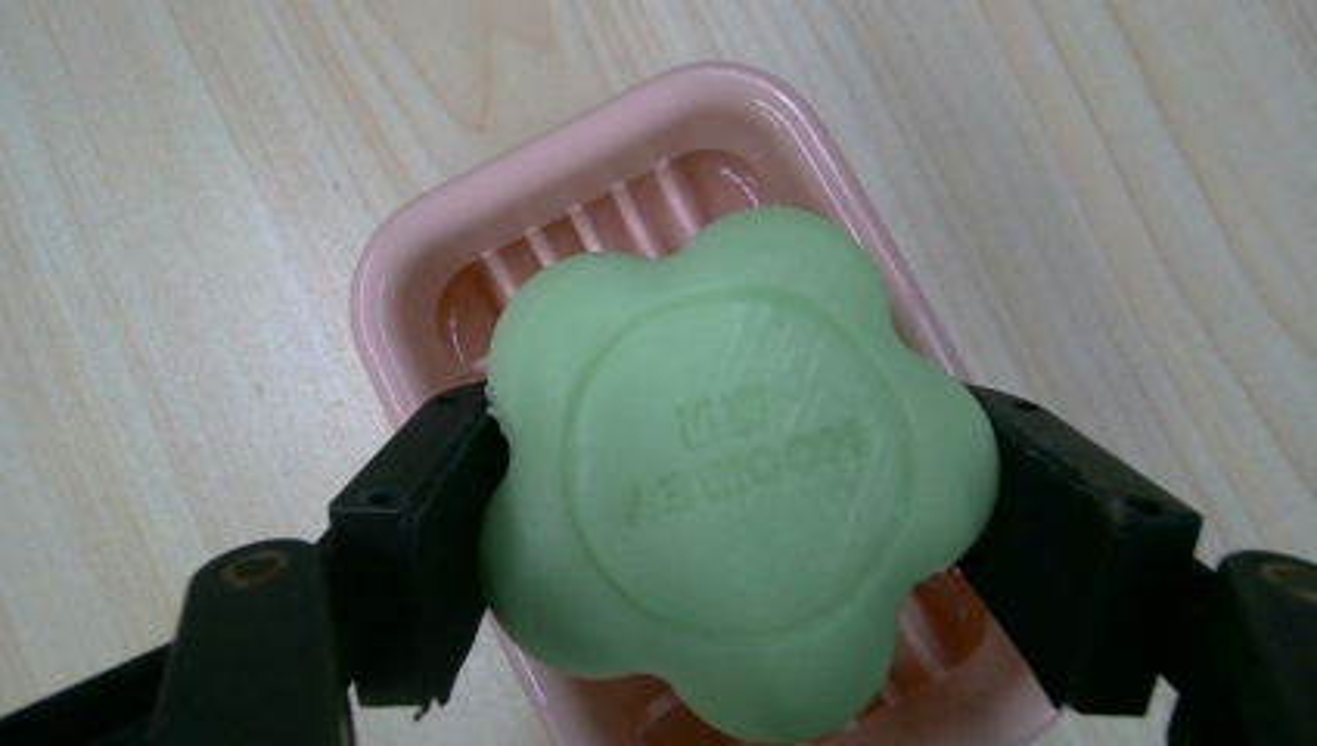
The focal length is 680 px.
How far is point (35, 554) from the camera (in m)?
0.138
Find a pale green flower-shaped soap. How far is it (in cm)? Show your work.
Position in the image: (753, 480)
Endpoints: (488, 368), (965, 547)
Apparent span = √((965 − 488)² + (547 − 368)²) = 509 px
Actual span ≈ 5.8 cm
Depth = focal length × actual span ÷ apparent span = 680 × 5.8 ÷ 509 = 7.7 cm
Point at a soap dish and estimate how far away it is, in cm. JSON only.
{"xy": [706, 147], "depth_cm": 11.5}
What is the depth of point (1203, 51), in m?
0.147
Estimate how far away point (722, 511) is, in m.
0.071
